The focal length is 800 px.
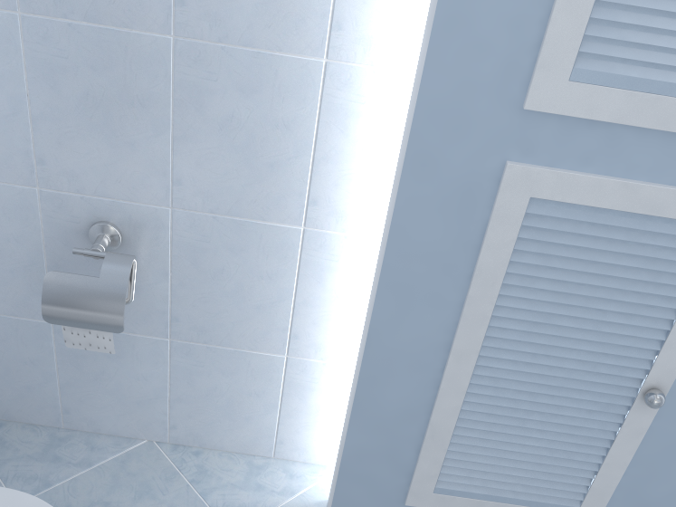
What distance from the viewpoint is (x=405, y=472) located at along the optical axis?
161 centimetres

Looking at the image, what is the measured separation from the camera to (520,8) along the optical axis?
3.53ft

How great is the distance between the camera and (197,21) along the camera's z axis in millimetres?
1316

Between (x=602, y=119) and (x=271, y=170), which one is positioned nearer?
(x=602, y=119)

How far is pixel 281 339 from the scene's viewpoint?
5.55ft

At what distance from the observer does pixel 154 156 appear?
57.5 inches

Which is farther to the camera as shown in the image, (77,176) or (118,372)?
(118,372)

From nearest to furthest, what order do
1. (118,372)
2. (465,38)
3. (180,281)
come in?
(465,38) < (180,281) < (118,372)

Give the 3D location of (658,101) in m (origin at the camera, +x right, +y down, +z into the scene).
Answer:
(0.44, -0.21, 1.13)

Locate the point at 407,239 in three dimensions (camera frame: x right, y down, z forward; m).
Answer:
(0.11, -0.02, 1.29)

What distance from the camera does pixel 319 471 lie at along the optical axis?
1896mm

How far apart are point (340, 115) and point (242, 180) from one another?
22 cm

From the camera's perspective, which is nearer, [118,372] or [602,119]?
[602,119]

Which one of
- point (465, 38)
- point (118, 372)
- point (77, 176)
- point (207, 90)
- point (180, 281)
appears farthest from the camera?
point (118, 372)

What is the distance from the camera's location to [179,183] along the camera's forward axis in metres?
1.49

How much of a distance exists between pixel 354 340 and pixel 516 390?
37 cm

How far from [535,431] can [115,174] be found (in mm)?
926

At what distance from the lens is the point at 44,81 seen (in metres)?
1.39

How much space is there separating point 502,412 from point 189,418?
2.46ft

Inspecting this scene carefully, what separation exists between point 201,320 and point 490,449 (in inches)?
25.3

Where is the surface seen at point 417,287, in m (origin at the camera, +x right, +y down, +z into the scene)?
(0.13, 0.06, 1.35)

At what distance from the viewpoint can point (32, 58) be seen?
4.49 feet

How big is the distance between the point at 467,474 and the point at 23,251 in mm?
996
